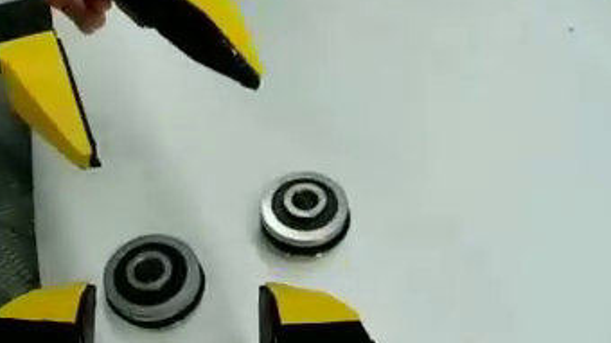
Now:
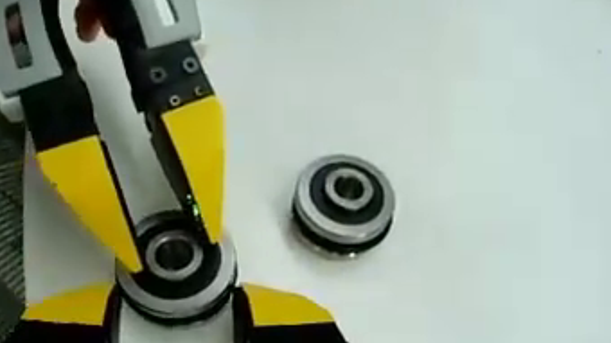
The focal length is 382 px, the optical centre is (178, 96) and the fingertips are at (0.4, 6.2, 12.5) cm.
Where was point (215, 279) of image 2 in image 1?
[183, 287]
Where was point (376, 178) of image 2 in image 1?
[331, 189]
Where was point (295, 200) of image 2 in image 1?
[260, 214]
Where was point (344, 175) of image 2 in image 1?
[300, 189]
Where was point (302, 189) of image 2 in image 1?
[265, 204]
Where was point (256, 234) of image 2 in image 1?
[226, 246]
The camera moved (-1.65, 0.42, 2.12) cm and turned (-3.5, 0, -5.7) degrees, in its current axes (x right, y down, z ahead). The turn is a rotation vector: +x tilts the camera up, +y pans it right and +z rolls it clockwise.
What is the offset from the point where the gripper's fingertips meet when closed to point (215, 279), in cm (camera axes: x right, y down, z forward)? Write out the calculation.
Same point in image 1: (183, 287)
Lens distortion: too large to triangulate
Estimated depth ≈ 11.5 cm
Right of the camera ≈ 1.2 cm
Down from the camera ≈ 6.0 cm
Offset = (right, down, depth) − fingertips = (1.2, 6.0, 11.5) − (0.4, 6.2, 12.5) = (0.8, -0.2, -1.0) cm
Between the fingers? yes
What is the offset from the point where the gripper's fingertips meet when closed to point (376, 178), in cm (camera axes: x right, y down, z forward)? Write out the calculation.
Same point in image 1: (331, 189)
Lens distortion: too large to triangulate
Estimated depth ≈ 13.6 cm
Right of the camera ≈ 8.0 cm
Down from the camera ≈ 3.3 cm
Offset = (right, down, depth) − fingertips = (8.0, 3.3, 13.6) − (0.4, 6.2, 12.5) = (7.6, -2.9, 1.1) cm
Between the fingers? no
